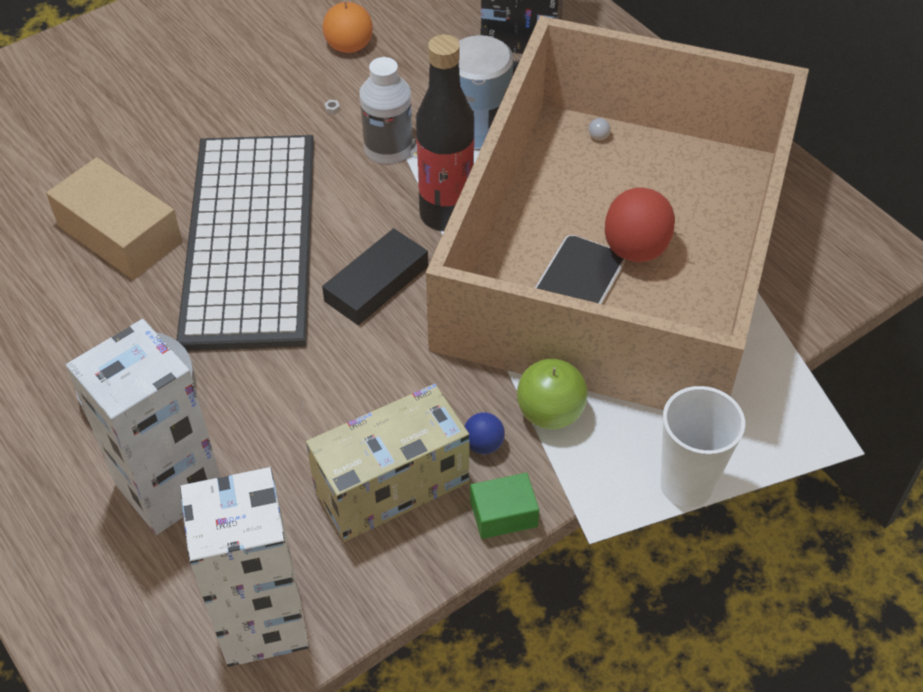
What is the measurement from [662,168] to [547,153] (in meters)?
0.13

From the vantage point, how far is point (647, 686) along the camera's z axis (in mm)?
1826

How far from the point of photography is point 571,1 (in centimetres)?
162.8

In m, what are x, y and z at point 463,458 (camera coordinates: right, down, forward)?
(0.002, 0.102, 1.147)

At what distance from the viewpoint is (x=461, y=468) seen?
115.9cm

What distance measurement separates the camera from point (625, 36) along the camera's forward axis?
4.581ft

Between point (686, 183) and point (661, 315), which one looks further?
point (686, 183)

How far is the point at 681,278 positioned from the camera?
52.56 inches

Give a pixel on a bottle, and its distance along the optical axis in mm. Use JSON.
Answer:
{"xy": [386, 113], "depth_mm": 1385}

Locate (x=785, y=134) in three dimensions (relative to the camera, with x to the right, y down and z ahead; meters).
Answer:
(0.333, -0.217, 1.300)

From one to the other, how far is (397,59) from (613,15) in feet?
0.93

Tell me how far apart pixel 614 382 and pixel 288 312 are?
33.8 centimetres

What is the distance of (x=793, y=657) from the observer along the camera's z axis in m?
1.85

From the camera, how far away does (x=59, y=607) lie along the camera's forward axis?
1109 mm

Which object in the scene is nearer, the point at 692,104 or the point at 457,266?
the point at 457,266

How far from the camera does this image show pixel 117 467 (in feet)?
3.66

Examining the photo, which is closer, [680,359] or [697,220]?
[680,359]

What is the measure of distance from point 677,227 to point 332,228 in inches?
14.85
